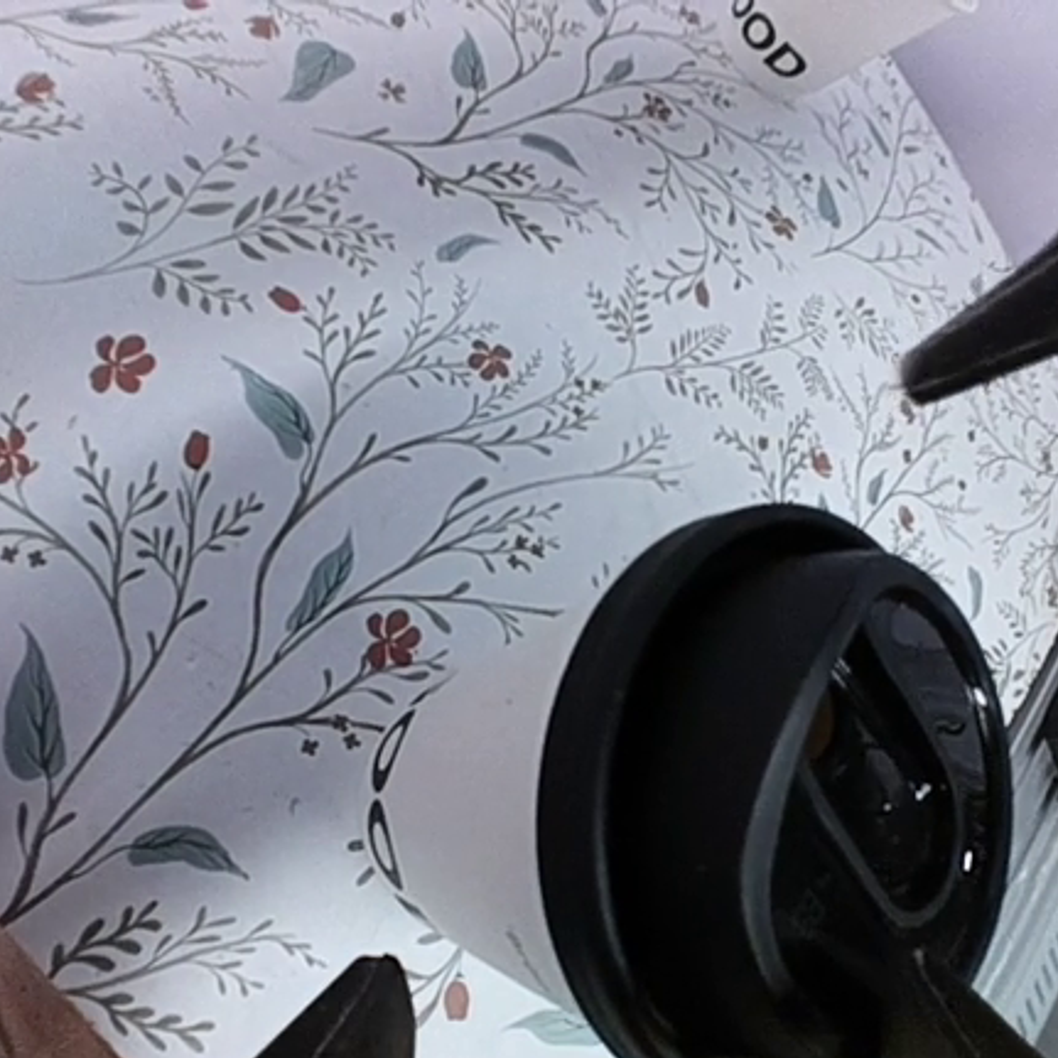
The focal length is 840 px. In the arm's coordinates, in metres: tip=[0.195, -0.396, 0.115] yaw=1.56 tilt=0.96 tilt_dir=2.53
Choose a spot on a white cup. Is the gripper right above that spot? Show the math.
White cup: pixel (791, 47)
Going straight down, the gripper lands at: (648, 1000)
Offset right in the picture: about 0.146 m
Offset up in the picture: about 0.363 m
Picture right, in the arm's axes = (cos(yaw), sin(yaw)) = (cos(1.56), sin(1.56)) = (0.011, 1.000)
Picture up, in the arm's axes = (-sin(yaw), cos(yaw)) = (-1.000, 0.011)
Move = offset right * picture right + offset up * picture up = 0.146 * (0.011, 1.000) + 0.363 * (-1.000, 0.011) = (-0.361, 0.150) m
Target = tip + move = (0.195, -0.396) + (-0.361, 0.150) = (-0.166, -0.246) m
Length of the move = sqrt((-0.361)^2 + 0.150^2) = 0.391 m
Lined up (within 0.02 m)? 0.391 >= 0.02, so no
